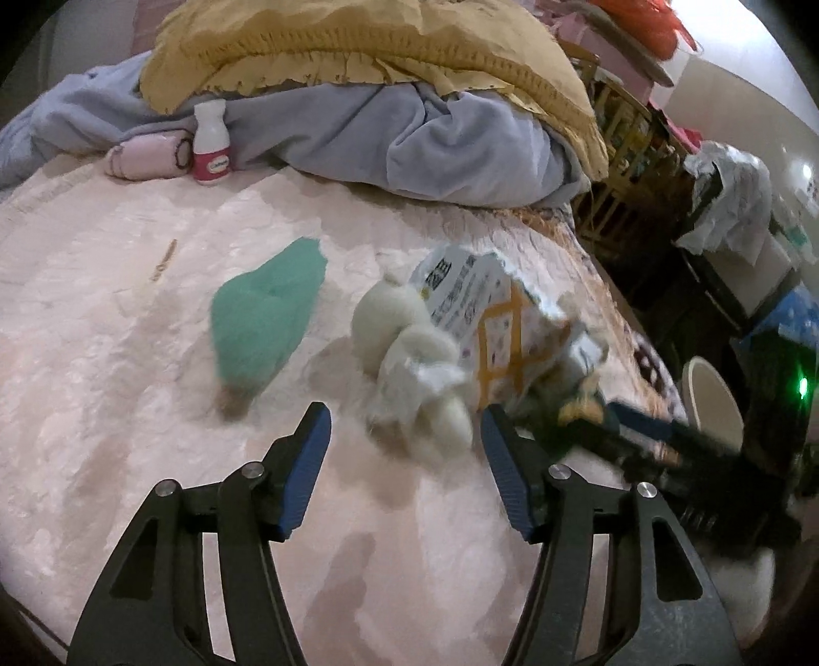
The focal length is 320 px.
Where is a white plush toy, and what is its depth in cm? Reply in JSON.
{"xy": [425, 394], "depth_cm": 14.3}
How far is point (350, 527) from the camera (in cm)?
13.9
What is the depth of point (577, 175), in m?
0.331
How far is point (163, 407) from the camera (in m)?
0.149
